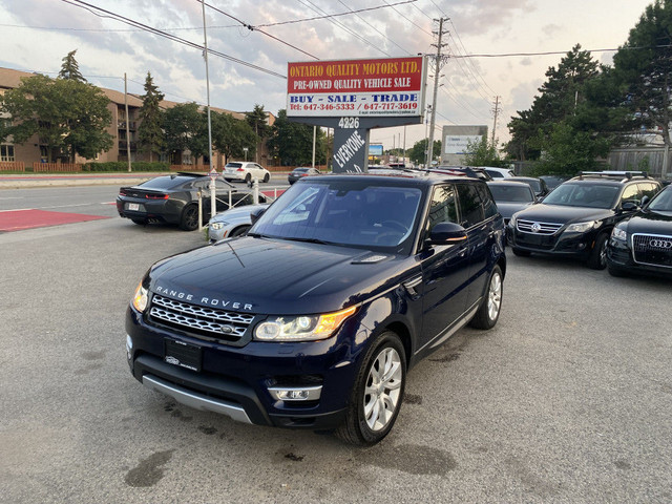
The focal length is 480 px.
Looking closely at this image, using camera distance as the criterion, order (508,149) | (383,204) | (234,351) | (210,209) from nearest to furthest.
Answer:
(234,351) → (383,204) → (210,209) → (508,149)

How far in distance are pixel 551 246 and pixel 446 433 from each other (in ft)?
21.8

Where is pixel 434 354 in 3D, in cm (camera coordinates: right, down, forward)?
(97, 101, 471)

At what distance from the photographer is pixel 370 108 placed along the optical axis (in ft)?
46.7

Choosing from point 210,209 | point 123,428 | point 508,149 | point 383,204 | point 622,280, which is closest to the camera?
point 123,428

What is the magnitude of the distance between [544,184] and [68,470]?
1641 cm

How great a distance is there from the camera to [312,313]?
2637mm

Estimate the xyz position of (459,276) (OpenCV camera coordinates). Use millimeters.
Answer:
(1076, 215, 4176)

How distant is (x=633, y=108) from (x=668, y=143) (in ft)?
11.2

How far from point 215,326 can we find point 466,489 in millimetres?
1686

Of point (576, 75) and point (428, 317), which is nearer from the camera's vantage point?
point (428, 317)

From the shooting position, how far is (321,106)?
592 inches

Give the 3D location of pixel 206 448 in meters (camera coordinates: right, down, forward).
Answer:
(-0.81, 1.24, 3.01)

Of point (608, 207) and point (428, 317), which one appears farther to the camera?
point (608, 207)

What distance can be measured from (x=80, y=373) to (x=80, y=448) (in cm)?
121

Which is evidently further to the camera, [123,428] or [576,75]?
[576,75]

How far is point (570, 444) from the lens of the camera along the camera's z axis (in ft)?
10.4

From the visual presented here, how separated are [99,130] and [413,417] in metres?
59.9

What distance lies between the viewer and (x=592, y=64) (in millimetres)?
58812

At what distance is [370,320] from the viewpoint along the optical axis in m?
2.82

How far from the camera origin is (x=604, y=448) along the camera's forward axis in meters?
3.13

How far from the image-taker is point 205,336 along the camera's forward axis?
8.96ft

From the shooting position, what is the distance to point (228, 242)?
3908mm
